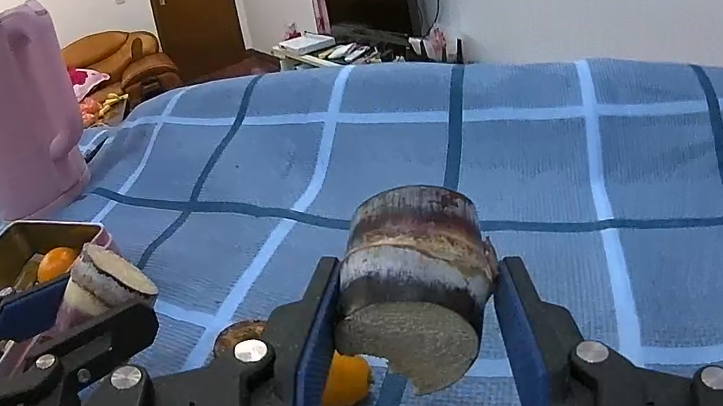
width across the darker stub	3.7 centimetres
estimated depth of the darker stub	9.6 centimetres
